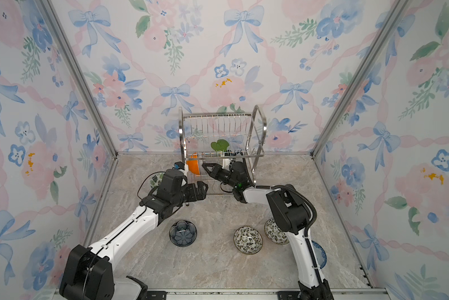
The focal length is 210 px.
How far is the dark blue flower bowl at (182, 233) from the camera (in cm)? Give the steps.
Real size ≈ 11.4 cm
Edge pixels: (169, 233), (196, 233)
Apparent size = 196 - 169 = 27 px
Distance from the camera = focal length × real size / apparent size = 210 × 11.4 / 27 = 88.7 cm
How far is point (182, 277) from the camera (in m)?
0.81
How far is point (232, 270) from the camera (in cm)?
82.8
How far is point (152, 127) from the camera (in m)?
1.14
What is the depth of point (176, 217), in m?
0.97
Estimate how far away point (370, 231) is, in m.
0.86
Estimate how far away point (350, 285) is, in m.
0.80
